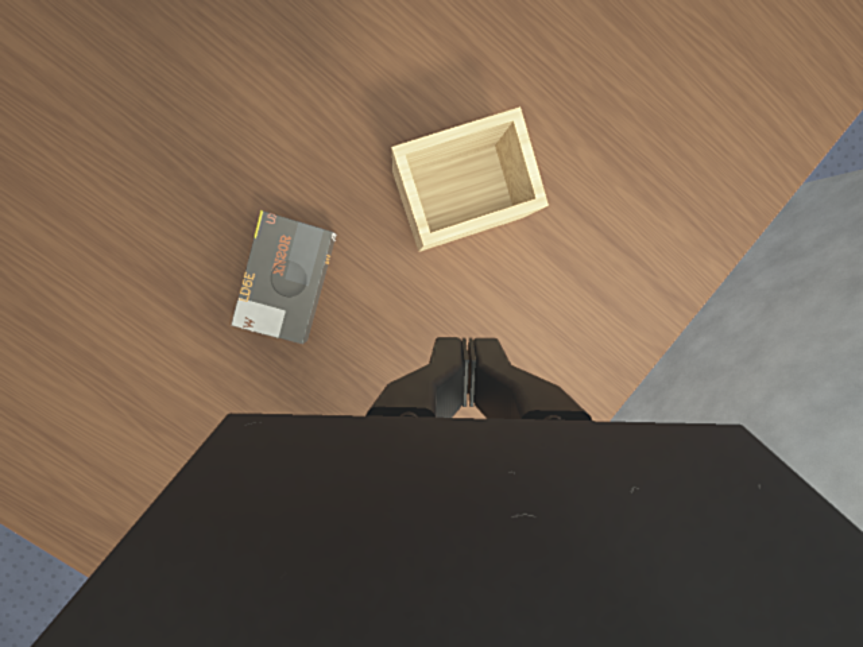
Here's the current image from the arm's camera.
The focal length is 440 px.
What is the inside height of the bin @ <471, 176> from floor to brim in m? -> 0.053 m
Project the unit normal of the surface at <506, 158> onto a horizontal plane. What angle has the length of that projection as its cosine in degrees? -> 1 degree
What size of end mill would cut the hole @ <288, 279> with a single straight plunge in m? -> 0.026 m
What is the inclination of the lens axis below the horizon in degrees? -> 83 degrees
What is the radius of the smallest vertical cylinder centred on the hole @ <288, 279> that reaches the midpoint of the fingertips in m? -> 0.107 m
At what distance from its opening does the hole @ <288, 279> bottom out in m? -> 0.005 m
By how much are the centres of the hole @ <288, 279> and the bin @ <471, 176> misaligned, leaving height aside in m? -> 0.143 m
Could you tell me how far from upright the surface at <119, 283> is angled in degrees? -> 90 degrees
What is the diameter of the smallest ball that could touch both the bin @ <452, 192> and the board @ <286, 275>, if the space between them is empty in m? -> 0.056 m
